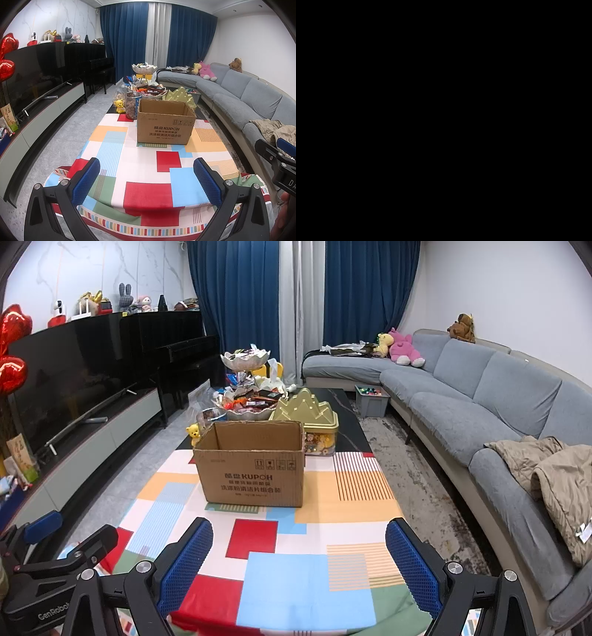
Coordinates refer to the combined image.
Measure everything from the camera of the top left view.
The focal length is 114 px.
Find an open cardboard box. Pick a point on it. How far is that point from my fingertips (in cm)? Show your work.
Where the fingertips would meet: pixel (146, 155), depth ≈ 13.1 cm
Open cardboard box: pixel (164, 128), depth ≈ 44.7 cm
Forward = object depth - fingertip depth = 44.7 - 13.1 = 31.6 cm
Right of the fingertips ≈ 7.2 cm
Down from the fingertips ≈ -2.6 cm
Straight-line distance = √(forward² + right² + down²) = √(31.6² + 7.2² + (-2.6)²) = 32.5 cm
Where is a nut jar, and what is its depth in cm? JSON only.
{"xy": [132, 107], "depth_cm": 61.2}
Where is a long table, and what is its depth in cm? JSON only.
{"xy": [148, 178], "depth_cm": 36.3}
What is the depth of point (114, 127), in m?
0.589
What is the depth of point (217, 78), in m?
1.980
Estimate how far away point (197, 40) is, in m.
2.055
